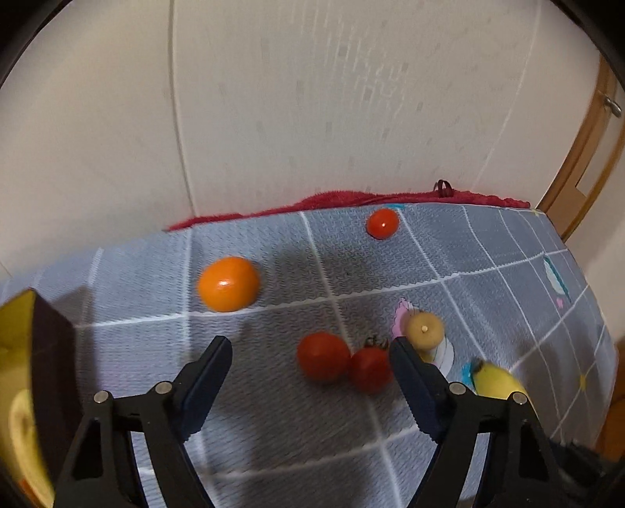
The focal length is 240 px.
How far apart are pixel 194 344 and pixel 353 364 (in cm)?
9.9

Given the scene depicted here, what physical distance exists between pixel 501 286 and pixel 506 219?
0.169 meters

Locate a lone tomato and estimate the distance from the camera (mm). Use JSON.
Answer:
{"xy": [383, 224], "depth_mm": 203}

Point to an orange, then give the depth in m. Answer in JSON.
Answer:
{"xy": [228, 283], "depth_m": 0.137}

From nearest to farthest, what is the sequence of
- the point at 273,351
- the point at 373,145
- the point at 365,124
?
1. the point at 273,351
2. the point at 365,124
3. the point at 373,145

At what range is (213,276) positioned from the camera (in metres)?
0.137

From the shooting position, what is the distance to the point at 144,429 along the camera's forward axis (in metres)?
0.046

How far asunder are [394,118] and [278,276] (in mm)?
193

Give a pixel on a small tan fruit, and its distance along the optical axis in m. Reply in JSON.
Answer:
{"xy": [424, 330], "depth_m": 0.140}

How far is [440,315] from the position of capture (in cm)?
17.4

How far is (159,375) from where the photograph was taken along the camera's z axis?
0.119m

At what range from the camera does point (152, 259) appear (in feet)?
0.555

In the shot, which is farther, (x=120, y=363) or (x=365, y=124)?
(x=365, y=124)

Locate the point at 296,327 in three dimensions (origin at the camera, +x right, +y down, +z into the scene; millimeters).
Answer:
(-10, 36, 155)

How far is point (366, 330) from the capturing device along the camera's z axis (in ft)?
0.523

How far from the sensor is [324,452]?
10.8 centimetres

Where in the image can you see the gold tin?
[23,391]

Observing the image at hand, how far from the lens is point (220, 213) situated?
23.8 cm

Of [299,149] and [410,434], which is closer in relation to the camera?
[410,434]

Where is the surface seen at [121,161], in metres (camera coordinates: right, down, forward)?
(-0.173, -0.101, 0.150)

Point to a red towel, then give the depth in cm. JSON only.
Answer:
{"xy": [351, 201], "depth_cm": 25.3}

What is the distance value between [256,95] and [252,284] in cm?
15.1
